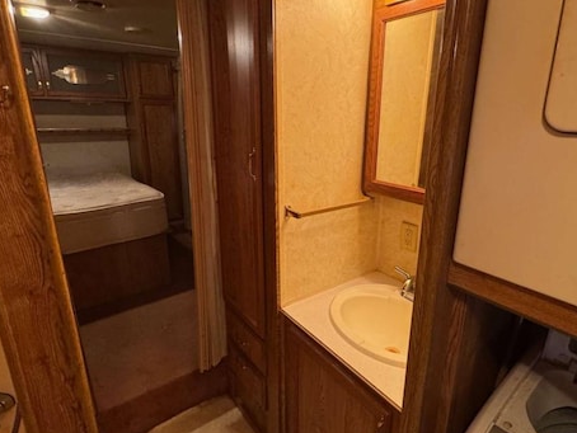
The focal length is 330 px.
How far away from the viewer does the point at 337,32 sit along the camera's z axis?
4.14 ft

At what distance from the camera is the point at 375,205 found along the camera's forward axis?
1.61 m

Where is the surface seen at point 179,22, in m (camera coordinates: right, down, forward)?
(-0.49, -0.91, 1.53)

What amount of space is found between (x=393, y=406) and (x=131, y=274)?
262 centimetres

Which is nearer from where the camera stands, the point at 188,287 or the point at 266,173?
the point at 266,173

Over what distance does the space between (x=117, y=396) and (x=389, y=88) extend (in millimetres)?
2146

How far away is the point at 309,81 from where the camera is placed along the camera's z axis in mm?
1232

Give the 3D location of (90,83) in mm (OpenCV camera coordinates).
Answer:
(-2245, -1550, 3914)

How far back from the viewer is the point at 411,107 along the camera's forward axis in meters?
1.33

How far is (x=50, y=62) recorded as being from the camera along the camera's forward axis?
368cm

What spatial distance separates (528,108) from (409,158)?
90 cm

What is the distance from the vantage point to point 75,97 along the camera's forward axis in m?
3.82

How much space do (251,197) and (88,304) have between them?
2.15 m

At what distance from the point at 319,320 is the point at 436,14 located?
1.25 m

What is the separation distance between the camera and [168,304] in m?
2.91

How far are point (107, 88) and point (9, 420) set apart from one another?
12.7 feet

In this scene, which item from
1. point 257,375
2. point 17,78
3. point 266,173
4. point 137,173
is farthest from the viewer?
point 137,173

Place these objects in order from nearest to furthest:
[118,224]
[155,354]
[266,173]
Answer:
[266,173]
[155,354]
[118,224]

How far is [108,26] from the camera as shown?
2.79 metres

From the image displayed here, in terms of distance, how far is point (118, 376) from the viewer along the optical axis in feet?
6.87

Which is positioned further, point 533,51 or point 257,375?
point 257,375

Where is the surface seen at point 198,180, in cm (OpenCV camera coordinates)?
(-45, -19, 173)

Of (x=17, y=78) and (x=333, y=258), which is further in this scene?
(x=333, y=258)
